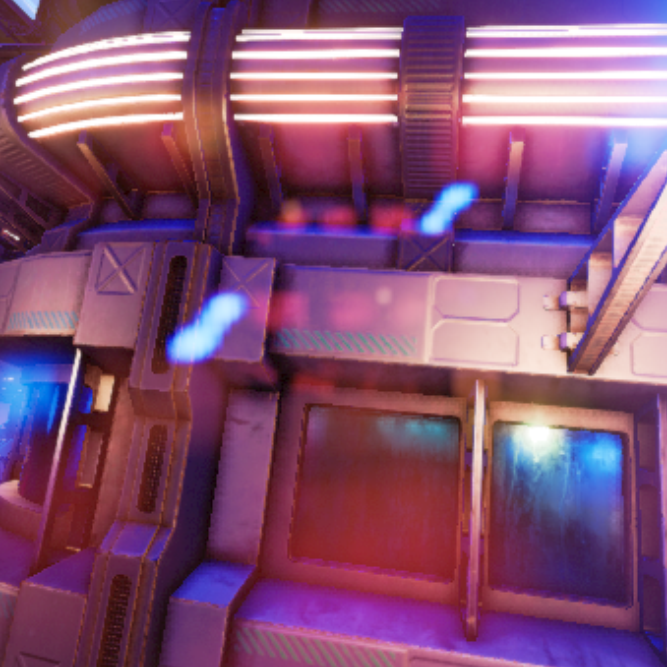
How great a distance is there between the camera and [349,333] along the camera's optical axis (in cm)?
444

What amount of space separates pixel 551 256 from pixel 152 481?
319cm

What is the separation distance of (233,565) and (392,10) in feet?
14.4

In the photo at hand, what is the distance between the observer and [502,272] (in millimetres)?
4604

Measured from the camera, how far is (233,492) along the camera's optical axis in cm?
481

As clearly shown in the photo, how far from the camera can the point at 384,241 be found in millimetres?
4803

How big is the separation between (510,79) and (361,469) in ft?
9.95

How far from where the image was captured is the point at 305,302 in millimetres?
4531

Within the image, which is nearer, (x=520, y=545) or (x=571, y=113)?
(x=571, y=113)

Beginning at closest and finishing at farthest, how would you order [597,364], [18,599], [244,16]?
[597,364] < [18,599] < [244,16]

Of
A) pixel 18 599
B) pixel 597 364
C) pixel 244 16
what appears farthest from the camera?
pixel 244 16

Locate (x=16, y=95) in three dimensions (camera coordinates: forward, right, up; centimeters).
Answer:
(510, -264, 201)

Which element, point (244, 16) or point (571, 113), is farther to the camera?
point (244, 16)

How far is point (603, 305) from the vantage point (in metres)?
3.19

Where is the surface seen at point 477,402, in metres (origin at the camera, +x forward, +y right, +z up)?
(4.34, 0.98, -0.44)

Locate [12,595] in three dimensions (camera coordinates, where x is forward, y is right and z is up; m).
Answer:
(4.43, -2.11, -1.69)

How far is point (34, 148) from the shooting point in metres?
5.28

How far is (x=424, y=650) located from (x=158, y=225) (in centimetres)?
368

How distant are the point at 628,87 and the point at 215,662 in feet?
14.5

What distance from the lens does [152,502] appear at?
4.27 metres

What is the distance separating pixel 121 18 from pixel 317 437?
156 inches

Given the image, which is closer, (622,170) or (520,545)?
(622,170)

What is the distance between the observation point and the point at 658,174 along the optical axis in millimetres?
2446
